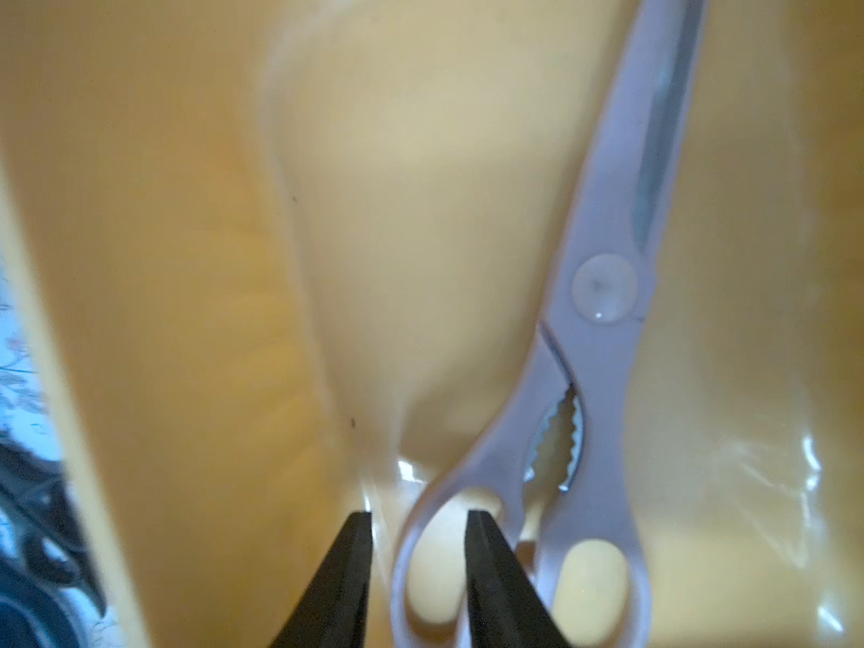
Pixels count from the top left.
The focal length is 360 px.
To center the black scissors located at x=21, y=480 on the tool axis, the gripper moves 15.7 cm to the left and 2.7 cm down.
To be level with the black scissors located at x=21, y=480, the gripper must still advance 3.8 cm.
